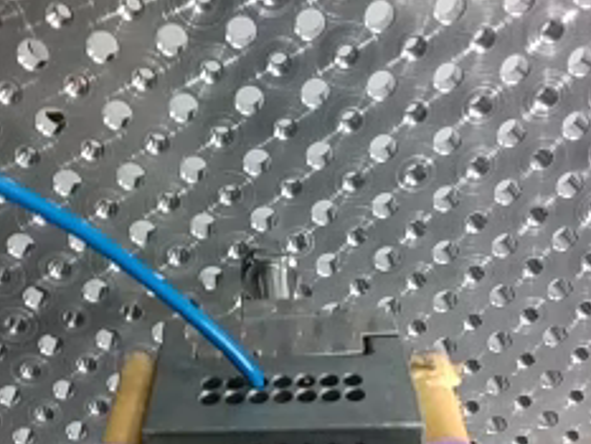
Looking through the camera, the small metal fitting at (270,280) is about 10 inches away.
By my estimate, the perforated table at (559,135) is 10 inches from the camera.
The distance of the small metal fitting at (270,280) from the perforated table at (559,135) is about 4 inches.
Measured from the camera, the closer of the surface at (358,150) and the surface at (536,402) is the surface at (358,150).
Ranking the surface at (574,318) and the surface at (526,59) by depth, the farther comes out as the surface at (574,318).
Along the camera's viewing axis, the surface at (513,102) is 9 inches out.
